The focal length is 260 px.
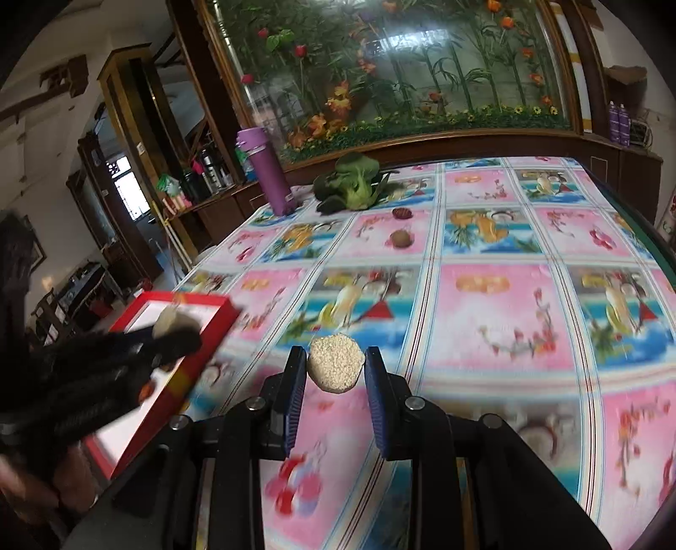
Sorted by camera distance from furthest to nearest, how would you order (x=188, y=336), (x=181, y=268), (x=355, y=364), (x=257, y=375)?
(x=181, y=268), (x=257, y=375), (x=188, y=336), (x=355, y=364)

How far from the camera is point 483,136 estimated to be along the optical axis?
0.89m

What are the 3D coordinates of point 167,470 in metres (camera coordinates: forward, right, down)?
(0.044, -0.043, 0.048)

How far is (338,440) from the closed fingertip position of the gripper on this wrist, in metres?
0.07

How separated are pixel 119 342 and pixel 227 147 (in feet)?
5.36

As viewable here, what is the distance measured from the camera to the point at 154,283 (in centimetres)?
296.8

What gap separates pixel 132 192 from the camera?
3.66 meters

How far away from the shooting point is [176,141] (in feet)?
5.49

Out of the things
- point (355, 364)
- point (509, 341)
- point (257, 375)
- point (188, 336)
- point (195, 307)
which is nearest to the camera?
point (355, 364)

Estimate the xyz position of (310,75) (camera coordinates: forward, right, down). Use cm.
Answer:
(102.0, -12.5, -108.7)

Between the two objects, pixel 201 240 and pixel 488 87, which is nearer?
pixel 488 87

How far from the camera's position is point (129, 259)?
2891mm

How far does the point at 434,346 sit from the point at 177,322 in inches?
7.29

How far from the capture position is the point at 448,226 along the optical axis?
31.4 cm

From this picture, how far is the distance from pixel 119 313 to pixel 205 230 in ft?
6.80

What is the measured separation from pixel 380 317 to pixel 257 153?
449 millimetres

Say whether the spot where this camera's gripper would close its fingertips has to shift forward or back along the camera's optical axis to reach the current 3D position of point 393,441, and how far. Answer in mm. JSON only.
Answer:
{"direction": "back", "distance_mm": 64}

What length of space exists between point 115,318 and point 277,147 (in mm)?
3088

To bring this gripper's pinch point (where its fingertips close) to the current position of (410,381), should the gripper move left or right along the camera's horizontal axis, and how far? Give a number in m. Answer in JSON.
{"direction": "right", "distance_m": 0.052}

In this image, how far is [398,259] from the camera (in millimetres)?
291

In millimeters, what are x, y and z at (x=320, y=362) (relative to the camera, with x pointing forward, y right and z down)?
(115, -7, 35)

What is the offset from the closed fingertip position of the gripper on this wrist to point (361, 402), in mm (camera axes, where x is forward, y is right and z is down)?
(41, 18, 46)

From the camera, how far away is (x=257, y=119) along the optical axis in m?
1.28

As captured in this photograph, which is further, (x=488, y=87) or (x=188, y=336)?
(x=488, y=87)

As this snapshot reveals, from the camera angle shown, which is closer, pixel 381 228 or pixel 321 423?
pixel 321 423

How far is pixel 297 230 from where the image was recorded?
0.46 m

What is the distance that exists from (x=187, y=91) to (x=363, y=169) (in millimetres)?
5122
